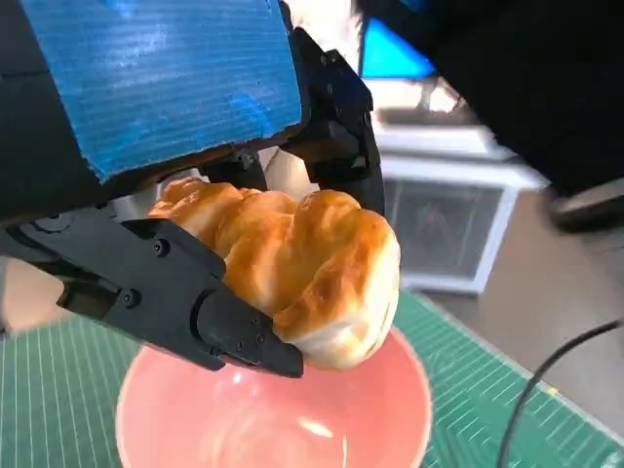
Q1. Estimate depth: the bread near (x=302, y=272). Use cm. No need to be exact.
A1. about 12 cm

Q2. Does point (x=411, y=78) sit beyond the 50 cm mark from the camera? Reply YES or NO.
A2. YES

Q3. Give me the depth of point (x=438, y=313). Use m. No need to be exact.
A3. about 0.46 m

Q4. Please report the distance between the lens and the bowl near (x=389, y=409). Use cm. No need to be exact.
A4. about 28 cm

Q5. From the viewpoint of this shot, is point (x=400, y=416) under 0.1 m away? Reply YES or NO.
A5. NO

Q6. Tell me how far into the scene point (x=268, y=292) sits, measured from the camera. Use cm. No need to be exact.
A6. about 12 cm

